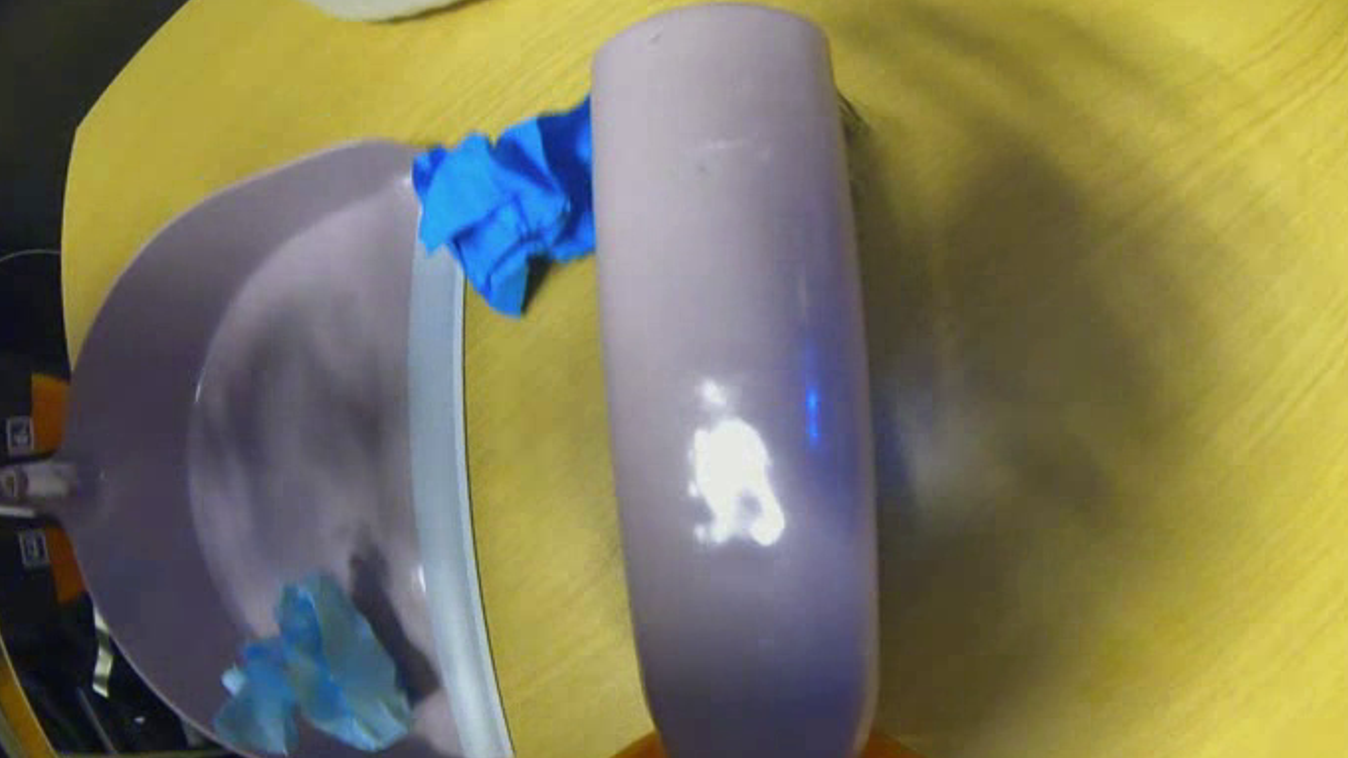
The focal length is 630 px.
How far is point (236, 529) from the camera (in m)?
0.198
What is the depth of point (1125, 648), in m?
0.131
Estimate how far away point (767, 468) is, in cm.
7.4
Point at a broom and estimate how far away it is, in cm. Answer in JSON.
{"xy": [737, 390], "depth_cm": 7.3}
